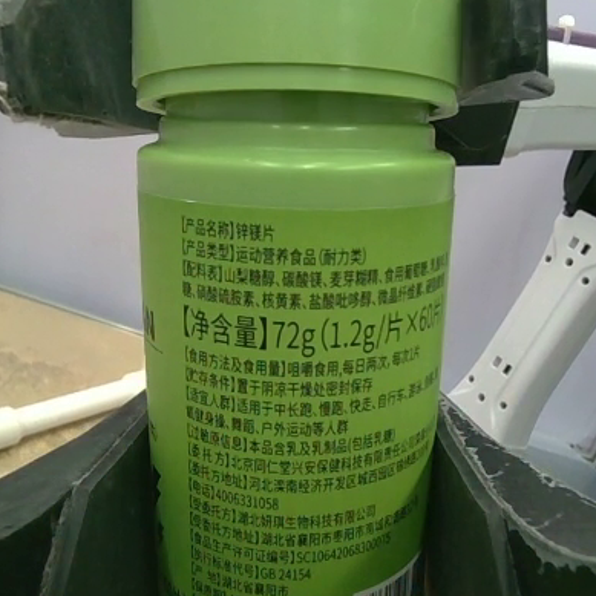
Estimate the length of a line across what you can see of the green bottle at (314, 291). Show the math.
Real span ≈ 4.4 cm
Edge pixels: (143, 291), (445, 291)
Span in the image = 445 - 143 = 302 px
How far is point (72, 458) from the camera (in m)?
0.096
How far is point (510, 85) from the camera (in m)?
0.095
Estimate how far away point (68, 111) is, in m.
0.097
